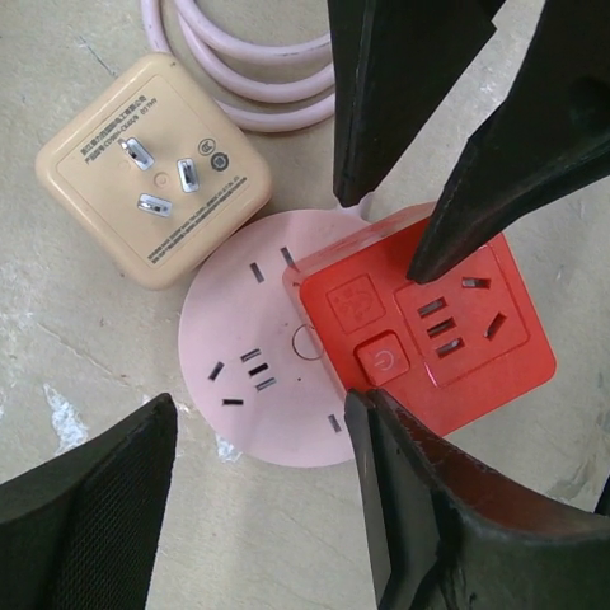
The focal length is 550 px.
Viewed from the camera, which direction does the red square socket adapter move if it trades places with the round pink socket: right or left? left
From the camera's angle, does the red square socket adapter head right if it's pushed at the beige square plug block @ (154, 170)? no
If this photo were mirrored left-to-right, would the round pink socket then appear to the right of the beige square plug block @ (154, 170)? no
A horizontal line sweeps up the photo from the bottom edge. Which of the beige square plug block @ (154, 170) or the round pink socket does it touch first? the round pink socket
